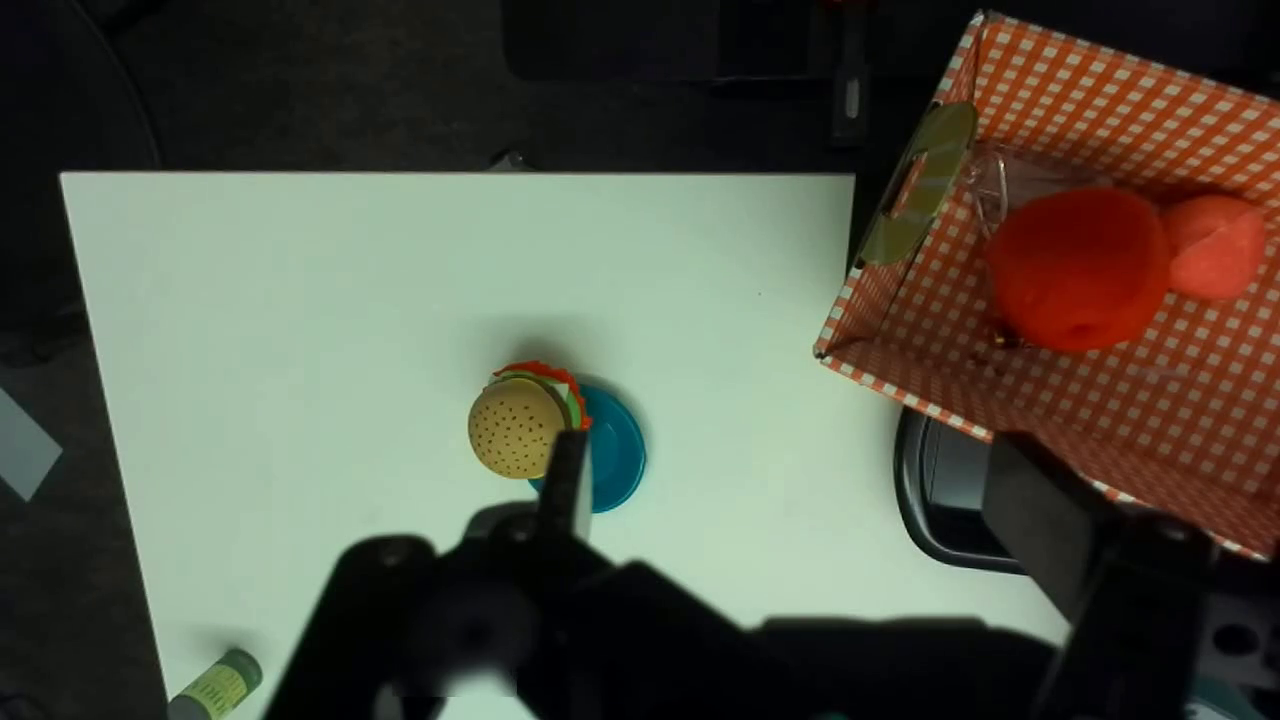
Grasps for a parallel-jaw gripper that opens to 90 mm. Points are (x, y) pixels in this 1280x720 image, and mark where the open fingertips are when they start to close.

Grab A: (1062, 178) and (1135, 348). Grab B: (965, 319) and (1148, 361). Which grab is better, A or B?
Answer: A

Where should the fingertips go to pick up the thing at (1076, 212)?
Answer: [[1058, 182], [1086, 362]]

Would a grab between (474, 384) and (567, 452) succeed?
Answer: Yes

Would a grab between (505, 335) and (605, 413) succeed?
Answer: No

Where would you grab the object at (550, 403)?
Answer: [[474, 375], [572, 455]]

